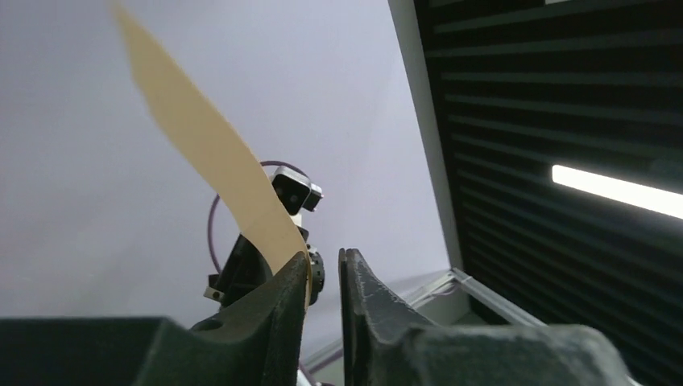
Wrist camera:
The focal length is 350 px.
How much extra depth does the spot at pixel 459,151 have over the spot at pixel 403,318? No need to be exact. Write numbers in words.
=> Two hundred seventy-five centimetres.
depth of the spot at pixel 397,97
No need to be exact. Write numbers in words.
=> Eighty centimetres.
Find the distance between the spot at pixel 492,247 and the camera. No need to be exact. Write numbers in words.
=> Three hundred eight centimetres.
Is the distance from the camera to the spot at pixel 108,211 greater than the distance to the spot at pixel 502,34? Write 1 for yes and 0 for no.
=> 0
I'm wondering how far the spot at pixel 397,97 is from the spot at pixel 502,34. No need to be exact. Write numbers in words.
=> One hundred seventy-one centimetres.
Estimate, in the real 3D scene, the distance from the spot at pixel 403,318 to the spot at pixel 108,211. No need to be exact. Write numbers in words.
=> Seventy-one centimetres.
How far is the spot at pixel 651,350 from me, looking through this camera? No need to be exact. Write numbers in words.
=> Two hundred twenty centimetres.
